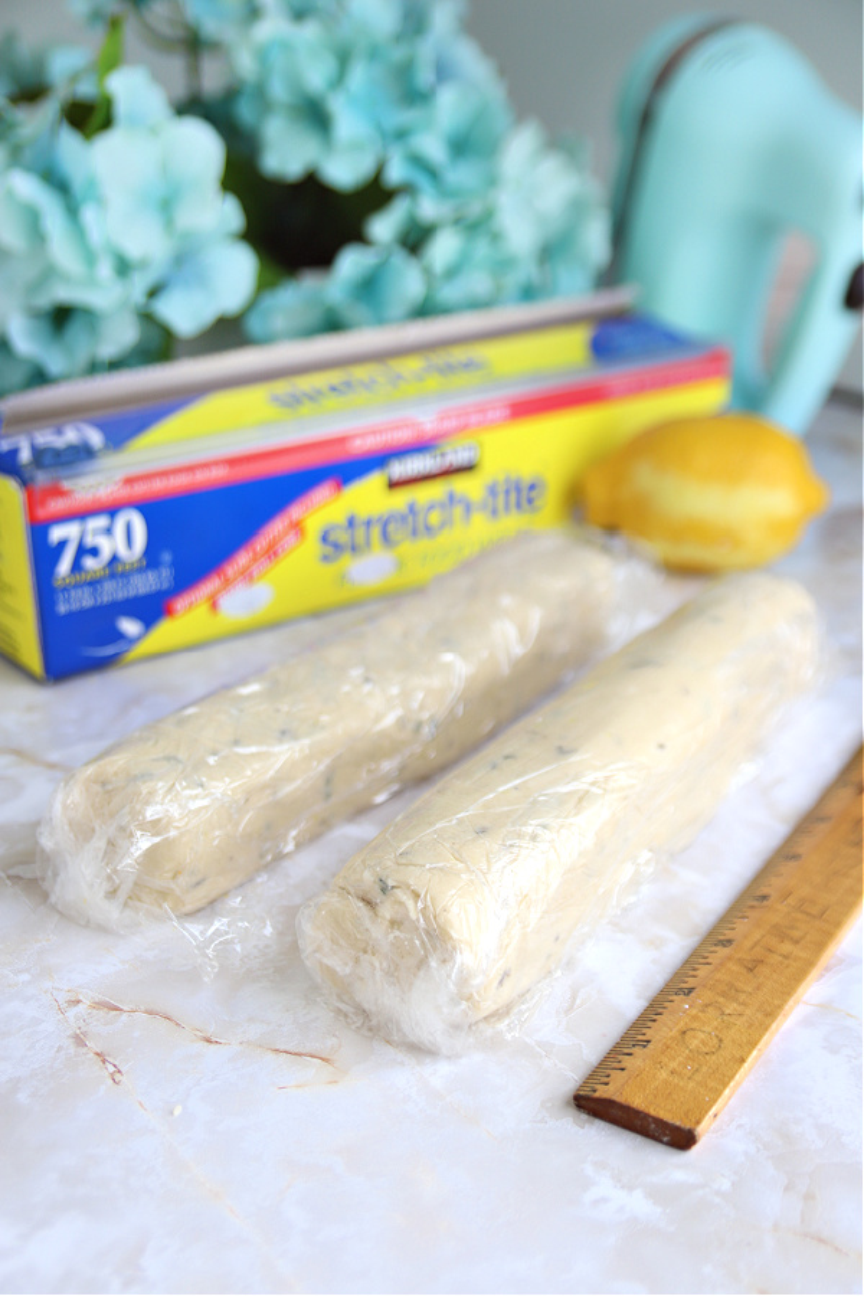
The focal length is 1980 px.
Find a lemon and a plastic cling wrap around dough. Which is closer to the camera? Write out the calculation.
Lemon: at (709, 491), depth ≈ 76.9 cm
Plastic cling wrap around dough: at (326, 730), depth ≈ 63.1 cm
Depths: 63.1 < 76.9
Answer: plastic cling wrap around dough
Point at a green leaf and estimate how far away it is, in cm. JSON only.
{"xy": [102, 72], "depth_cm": 75.7}
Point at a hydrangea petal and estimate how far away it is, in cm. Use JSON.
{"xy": [206, 287], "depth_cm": 76.4}
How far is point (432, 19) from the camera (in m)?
0.835
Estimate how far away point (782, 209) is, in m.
0.861
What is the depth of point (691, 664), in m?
0.655
